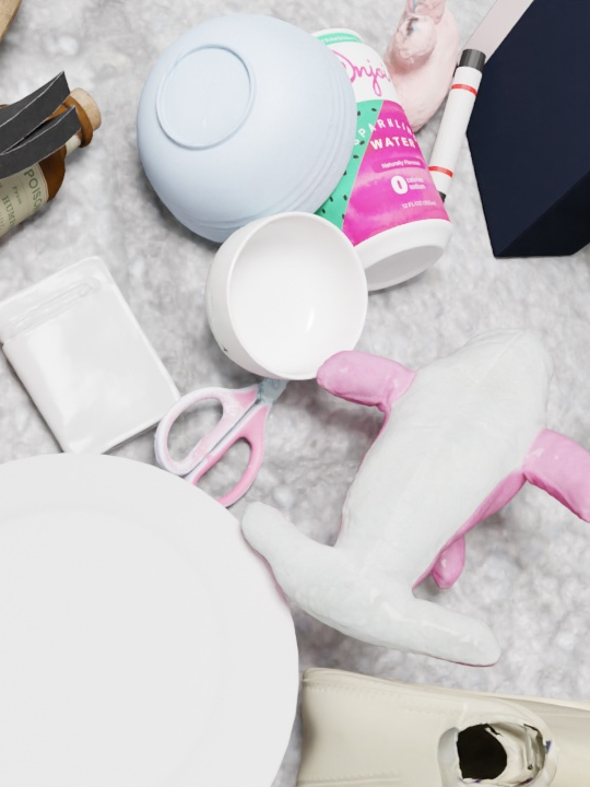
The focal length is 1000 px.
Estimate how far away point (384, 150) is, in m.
0.65
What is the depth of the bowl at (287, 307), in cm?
63.2
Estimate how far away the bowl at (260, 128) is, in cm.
64.1
